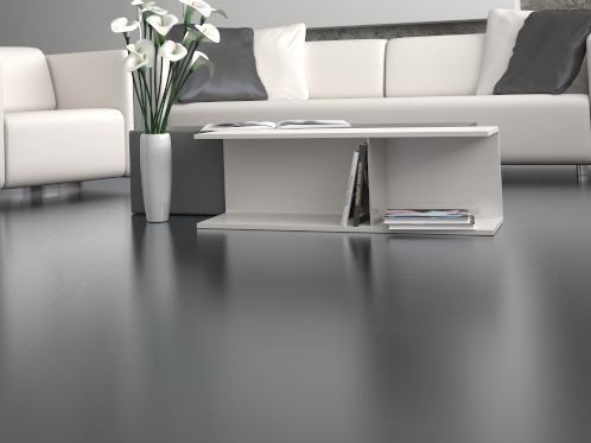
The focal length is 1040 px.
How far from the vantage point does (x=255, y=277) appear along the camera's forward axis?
270cm

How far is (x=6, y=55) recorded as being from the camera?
512 cm

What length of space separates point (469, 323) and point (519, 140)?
9.84 ft

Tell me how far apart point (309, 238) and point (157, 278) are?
29.3 inches

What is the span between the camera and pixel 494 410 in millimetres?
1651

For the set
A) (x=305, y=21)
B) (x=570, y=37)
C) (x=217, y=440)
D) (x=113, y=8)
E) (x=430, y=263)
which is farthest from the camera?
(x=113, y=8)

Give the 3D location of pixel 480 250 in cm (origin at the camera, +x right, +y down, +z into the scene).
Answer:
(51, 7, 306)

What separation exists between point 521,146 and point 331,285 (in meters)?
2.69

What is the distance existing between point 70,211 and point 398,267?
1738mm

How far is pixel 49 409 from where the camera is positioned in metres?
1.66

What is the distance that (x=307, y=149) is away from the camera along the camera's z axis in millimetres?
3733

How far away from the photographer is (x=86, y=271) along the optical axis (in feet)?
9.26

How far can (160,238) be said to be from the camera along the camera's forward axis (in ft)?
11.1

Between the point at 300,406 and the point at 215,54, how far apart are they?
13.9 ft

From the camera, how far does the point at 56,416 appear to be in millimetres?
1628

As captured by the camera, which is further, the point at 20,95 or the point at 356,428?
the point at 20,95

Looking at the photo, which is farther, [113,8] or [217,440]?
[113,8]

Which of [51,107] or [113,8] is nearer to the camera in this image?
[51,107]

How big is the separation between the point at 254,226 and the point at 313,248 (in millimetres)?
446

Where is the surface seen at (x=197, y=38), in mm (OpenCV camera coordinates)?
(-329, -613, 3516)

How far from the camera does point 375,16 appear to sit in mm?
7600

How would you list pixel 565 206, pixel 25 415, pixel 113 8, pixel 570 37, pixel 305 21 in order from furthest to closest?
pixel 113 8 → pixel 305 21 → pixel 570 37 → pixel 565 206 → pixel 25 415

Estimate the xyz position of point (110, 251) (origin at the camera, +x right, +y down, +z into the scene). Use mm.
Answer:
(-547, 90, 3145)
